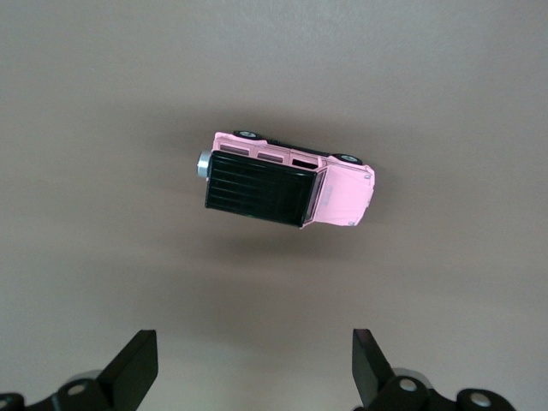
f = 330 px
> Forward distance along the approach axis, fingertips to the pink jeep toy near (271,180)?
About 6.8 centimetres.
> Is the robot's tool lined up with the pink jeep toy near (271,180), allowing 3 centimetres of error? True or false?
False.
